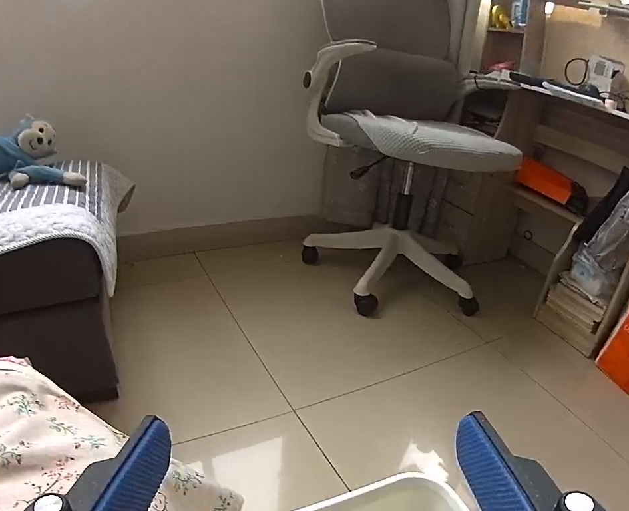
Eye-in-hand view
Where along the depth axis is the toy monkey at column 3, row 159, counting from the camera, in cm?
69.1 cm
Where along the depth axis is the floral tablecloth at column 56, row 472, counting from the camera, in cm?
29.5 cm
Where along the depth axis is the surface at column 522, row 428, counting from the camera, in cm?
74.2 cm
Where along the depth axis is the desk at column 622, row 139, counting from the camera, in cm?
106.2 cm
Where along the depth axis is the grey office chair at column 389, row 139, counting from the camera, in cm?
88.7 cm
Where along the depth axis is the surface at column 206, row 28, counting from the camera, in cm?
105.1 cm
